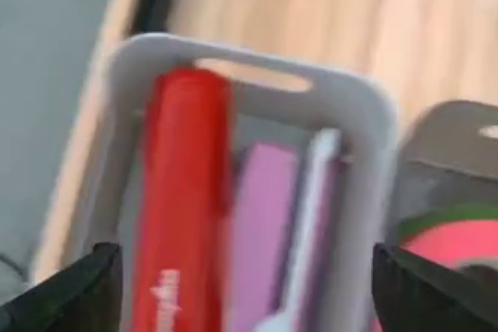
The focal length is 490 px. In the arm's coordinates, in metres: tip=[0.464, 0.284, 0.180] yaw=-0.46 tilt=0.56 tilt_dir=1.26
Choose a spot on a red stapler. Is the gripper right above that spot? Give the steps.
Red stapler: at (178, 255)
Spot straight below the gripper: (255, 280)
Gap right in the picture ≈ -0.030 m
Gap up in the picture ≈ 0.009 m
Picture right, in the arm's axes = (cos(yaw), sin(yaw)) = (cos(-0.46), sin(-0.46)) = (0.896, -0.444)
Picture up, in the arm's axes = (-sin(yaw), cos(yaw)) = (0.444, 0.896)
Move = gap right · picture right + gap up · picture up = -0.030 · (0.896, -0.444) + 0.009 · (0.444, 0.896) = (-0.023, 0.021) m
Target = tip + move = (0.464, 0.284) + (-0.023, 0.021) = (0.441, 0.305) m
Length of the move = √((-0.023)² + 0.021²) = 0.031 m
Lined up (within 0.02 m)? 0.031 ≥ 0.02, so no
